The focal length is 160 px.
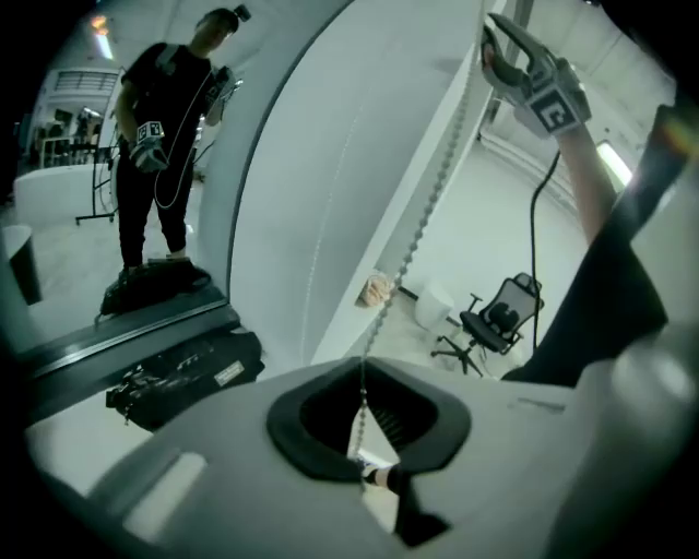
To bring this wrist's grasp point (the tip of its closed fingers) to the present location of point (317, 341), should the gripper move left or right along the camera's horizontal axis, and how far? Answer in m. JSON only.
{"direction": "left", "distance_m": 0.082}

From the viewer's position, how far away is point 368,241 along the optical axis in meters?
0.226

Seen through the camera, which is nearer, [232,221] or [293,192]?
[293,192]

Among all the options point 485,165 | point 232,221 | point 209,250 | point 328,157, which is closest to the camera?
point 328,157

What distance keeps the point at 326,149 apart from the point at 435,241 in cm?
239.7

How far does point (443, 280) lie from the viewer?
2.354 meters

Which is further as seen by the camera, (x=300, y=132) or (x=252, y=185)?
(x=252, y=185)

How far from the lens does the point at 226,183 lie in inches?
14.29

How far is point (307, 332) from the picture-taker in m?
0.315

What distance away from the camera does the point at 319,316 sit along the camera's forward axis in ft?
0.958

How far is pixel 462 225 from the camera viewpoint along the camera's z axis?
2044 millimetres

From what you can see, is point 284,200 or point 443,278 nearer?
point 284,200

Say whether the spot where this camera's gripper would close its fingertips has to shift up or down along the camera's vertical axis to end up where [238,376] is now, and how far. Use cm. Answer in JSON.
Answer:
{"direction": "down", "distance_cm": 14.4}

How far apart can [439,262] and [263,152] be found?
2510 millimetres

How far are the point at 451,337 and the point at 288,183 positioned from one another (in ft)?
7.844

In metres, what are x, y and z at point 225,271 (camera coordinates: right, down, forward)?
(-0.399, -0.014, 0.432)

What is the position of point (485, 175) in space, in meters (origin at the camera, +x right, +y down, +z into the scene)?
(1.844, -1.422, 1.730)

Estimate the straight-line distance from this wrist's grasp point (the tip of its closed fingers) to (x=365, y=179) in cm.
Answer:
21.2

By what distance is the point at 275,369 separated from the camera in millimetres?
380

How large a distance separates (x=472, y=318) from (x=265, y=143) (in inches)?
76.50

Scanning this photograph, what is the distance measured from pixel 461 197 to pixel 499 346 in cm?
194.0

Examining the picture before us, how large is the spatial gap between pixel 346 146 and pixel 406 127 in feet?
0.296

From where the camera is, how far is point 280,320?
1.140ft

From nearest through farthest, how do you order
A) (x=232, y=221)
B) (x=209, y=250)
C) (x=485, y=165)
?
(x=232, y=221)
(x=209, y=250)
(x=485, y=165)

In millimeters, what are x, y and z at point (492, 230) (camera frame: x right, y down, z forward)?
(1956, -641, 1894)

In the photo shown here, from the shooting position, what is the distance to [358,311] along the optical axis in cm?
82.6

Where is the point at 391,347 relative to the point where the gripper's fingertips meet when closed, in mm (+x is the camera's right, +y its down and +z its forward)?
(375, 693, 1486)
